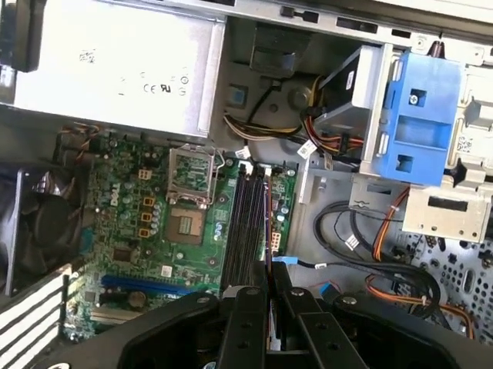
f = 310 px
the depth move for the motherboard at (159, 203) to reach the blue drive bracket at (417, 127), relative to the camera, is closer
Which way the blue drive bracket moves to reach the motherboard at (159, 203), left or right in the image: left.
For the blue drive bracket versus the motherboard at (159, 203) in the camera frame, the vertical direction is up.
